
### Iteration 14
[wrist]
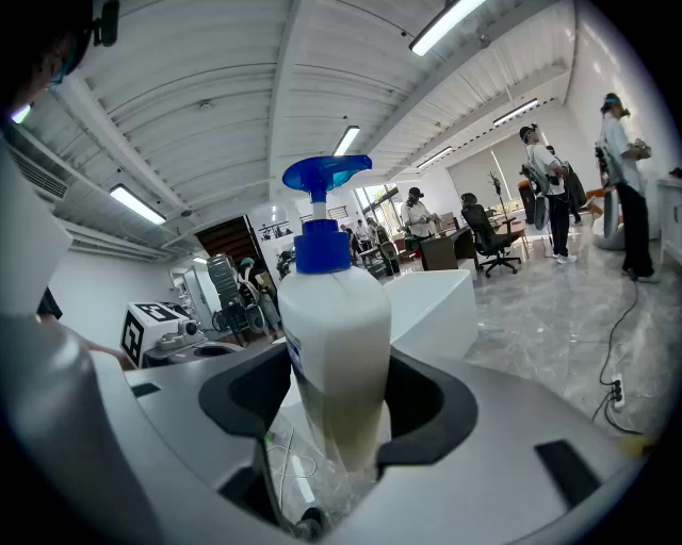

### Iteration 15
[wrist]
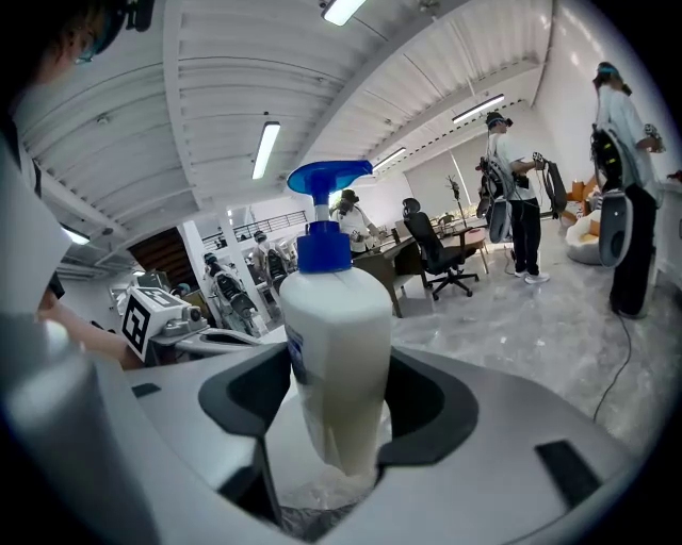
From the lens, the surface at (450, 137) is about 3.24 m away.
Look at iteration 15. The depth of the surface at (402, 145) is 3.52 m.
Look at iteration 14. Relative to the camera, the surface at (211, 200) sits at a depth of 2.55 m.
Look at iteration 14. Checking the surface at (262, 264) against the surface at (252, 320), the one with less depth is the surface at (252, 320).
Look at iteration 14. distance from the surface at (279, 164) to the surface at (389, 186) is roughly 3.65 m
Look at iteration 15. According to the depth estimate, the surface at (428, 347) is 1.12 m from the camera.
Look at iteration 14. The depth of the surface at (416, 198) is 2.22 m.
